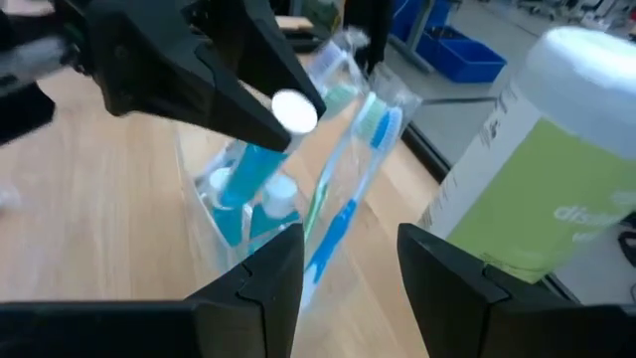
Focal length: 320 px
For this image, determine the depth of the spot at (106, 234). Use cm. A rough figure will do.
Approximately 27 centimetres.
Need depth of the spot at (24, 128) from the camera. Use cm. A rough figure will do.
I'd say 13 centimetres.
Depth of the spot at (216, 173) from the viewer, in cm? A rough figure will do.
About 22 centimetres.
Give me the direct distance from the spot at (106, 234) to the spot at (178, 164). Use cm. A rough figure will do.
Roughly 10 centimetres.
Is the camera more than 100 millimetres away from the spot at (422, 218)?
yes
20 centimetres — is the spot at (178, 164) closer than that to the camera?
no
